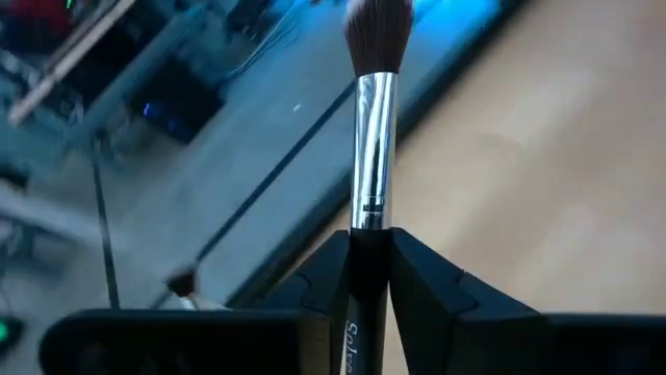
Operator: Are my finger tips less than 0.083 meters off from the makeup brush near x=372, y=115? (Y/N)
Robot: Y
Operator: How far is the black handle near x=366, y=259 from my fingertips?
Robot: roughly 1.5 centimeters
